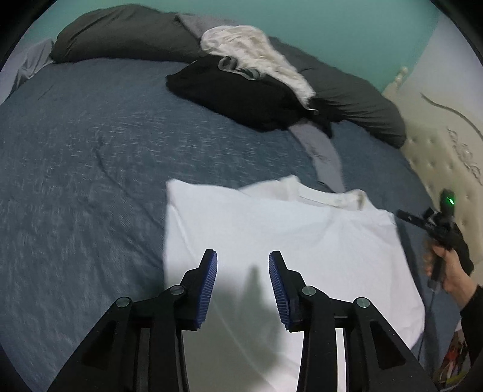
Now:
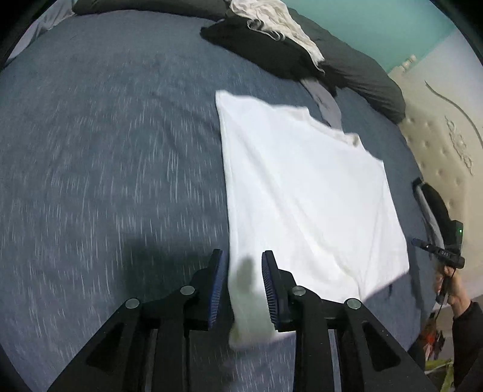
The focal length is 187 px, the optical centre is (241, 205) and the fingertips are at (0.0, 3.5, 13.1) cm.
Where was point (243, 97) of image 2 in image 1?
[200, 186]
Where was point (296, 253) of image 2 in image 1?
out of view
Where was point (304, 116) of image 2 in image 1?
[289, 190]
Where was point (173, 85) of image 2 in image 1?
[111, 180]
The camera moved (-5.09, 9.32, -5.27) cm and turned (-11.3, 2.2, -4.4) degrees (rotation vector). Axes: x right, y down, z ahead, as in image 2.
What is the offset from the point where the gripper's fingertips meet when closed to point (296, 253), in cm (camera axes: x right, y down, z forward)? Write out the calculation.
In image 1: out of view, so can't triangulate
Depth ≈ 18.2 cm
Right of the camera ≈ 5.7 cm
Down from the camera ≈ 5.0 cm
From the fingertips = (right, down, depth) - fingertips = (5.7, 5.0, 18.2) - (0.0, 3.5, 13.1) = (5.7, 1.5, 5.1) cm
Between the fingers? no
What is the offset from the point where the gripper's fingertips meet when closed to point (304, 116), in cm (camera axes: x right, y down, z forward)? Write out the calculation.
In image 1: (289, 190)
Lens distortion: too large to triangulate
Depth ≈ 28.1 cm
Right of the camera ≈ 10.7 cm
Down from the camera ≈ -15.3 cm
From the fingertips = (right, down, depth) - fingertips = (10.7, -15.3, 28.1) - (0.0, 3.5, 13.1) = (10.7, -18.8, 15.0) cm
Between the fingers? no
